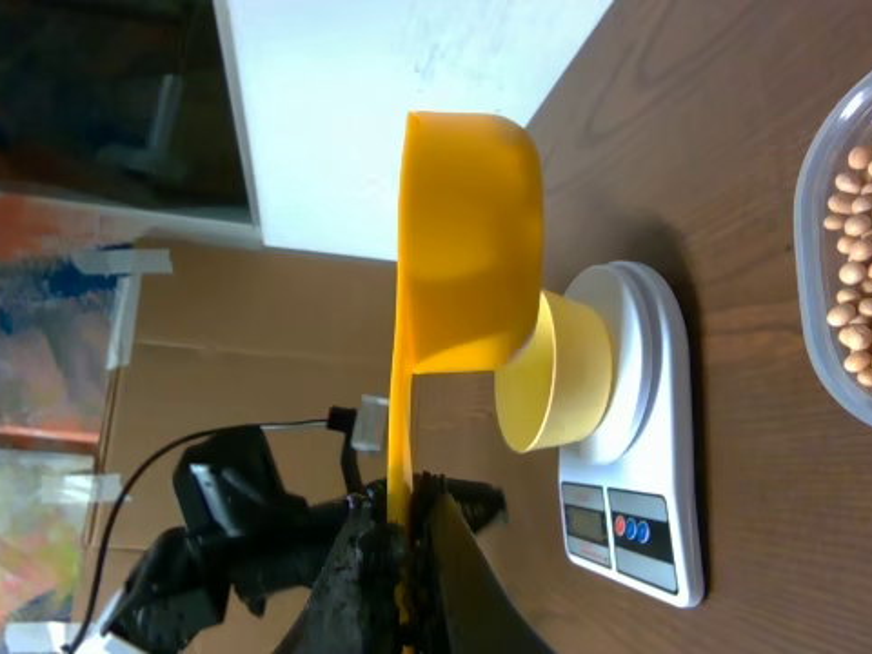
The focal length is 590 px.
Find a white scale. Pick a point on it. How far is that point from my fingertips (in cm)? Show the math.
Where the fingertips would meet: at (383, 540), depth ≈ 9.5 cm
White scale: at (627, 469), depth ≈ 38.3 cm
Forward = object depth - fingertip depth = 38.3 - 9.5 = 28.8 cm
Right of the fingertips ≈ 15.8 cm
Down from the fingertips ≈ 6.0 cm
Distance = sqrt(forward^2 + right^2 + down^2) = sqrt(28.8^2 + 15.8^2 + 6.0^2) = 33.4 cm
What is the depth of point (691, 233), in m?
0.379
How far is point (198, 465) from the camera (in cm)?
41.2
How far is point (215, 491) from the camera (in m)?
0.412
